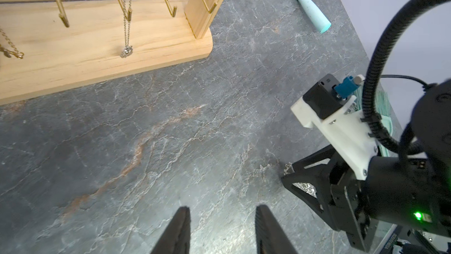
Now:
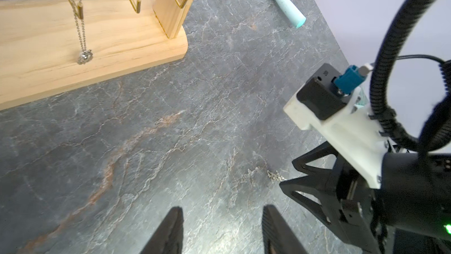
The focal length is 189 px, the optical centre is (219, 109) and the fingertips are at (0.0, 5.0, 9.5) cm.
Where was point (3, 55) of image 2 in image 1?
[65, 47]
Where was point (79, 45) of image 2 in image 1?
[123, 42]
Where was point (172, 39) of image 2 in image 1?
[199, 39]
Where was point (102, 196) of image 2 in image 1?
[132, 171]
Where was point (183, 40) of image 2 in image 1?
[209, 40]
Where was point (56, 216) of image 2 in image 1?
[96, 181]
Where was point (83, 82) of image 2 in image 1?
[123, 72]
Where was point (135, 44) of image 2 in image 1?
[167, 42]
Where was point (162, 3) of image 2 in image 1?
[193, 7]
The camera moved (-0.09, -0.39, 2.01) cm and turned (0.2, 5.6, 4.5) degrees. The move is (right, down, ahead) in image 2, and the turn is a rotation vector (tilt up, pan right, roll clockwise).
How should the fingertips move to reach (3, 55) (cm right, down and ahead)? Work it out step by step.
In image 1: (65, 47)
Lens distortion: small
Corrected for the turn = (65, 47) rotated by (-0.2, -5.6, -4.5) degrees = (27, 56)
Parallax in x = 27 - 3 = 24 px
Pixels from centre = 27 - 219 = -192 px
Depth = (focal length · move right - pixels from centre · move ahead) / parallax = (189 · (-0.09) - (-192) · 2.01) / 24 = (-17.01 - (-385.92)) / 24 = 368.91 / 24 = 15.4 cm
Right of the camera ≈ -17.7 cm
Down from the camera ≈ -4.1 cm
From the fingertips = (right, down, depth) - fingertips = (-17.7, -4.1, 15.4) - (0.0, 5.0, 9.5) = (-17.7, -9.1, 5.9) cm
Between the fingers? no
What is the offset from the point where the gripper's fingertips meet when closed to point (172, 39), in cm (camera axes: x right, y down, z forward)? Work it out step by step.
In image 1: (199, 39)
Lens distortion: small
Corrected for the turn = (199, 39) rotated by (-0.2, -5.6, -4.5) degrees = (175, 41)
Parallax in x = 175 - 172 = 3 px, too small to triangulate
Depth ≈ 24.2 cm
Right of the camera ≈ -6.0 cm
Down from the camera ≈ -8.3 cm
From the fingertips = (right, down, depth) - fingertips = (-6.0, -8.3, 24.2) - (0.0, 5.0, 9.5) = (-6.0, -13.3, 14.7) cm
Between the fingers? no
